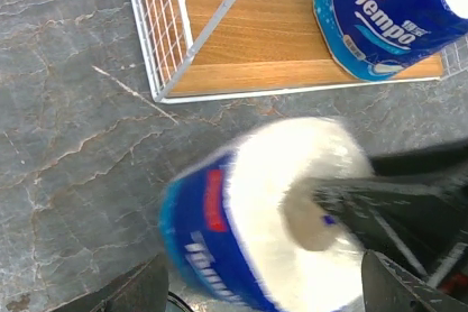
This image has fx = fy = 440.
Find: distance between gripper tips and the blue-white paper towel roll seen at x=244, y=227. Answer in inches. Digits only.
3
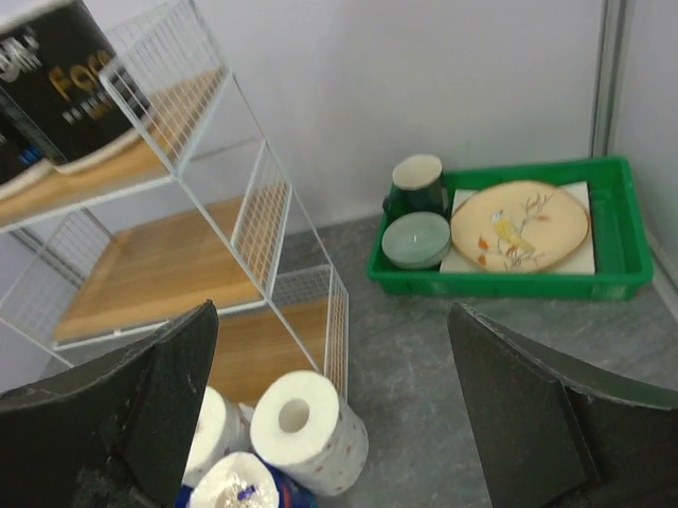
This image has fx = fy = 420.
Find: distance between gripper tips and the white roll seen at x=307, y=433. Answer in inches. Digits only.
14
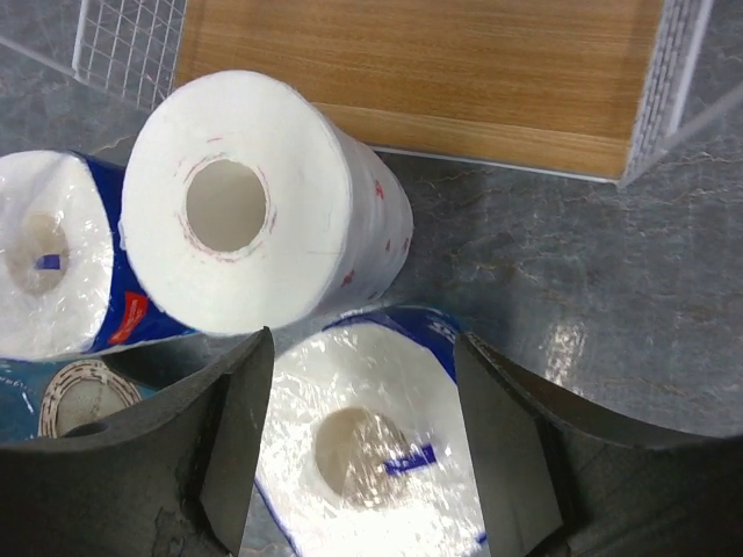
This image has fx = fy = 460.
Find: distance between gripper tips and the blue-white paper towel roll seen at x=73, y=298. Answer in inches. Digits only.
6
